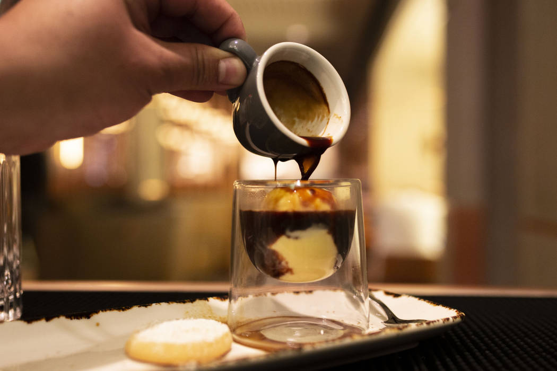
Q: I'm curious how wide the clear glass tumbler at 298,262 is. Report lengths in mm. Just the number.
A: 70
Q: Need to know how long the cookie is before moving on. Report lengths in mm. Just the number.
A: 48
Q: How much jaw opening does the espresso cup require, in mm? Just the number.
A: 60
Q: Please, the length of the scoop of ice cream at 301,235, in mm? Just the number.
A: 49
